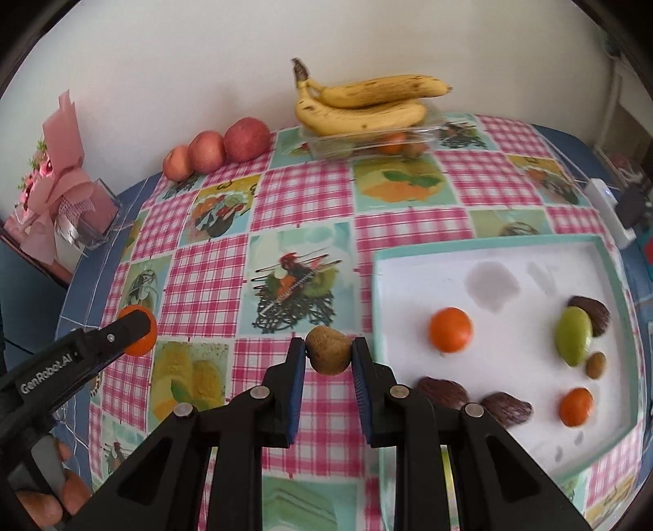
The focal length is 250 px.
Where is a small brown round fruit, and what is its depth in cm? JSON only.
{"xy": [329, 347], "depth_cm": 11.6}
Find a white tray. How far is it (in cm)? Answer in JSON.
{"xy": [511, 354], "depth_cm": 16.3}
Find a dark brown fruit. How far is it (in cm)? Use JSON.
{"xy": [509, 410], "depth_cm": 12.4}
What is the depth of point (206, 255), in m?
0.29
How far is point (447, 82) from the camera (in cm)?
28.8
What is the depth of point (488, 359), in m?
0.17
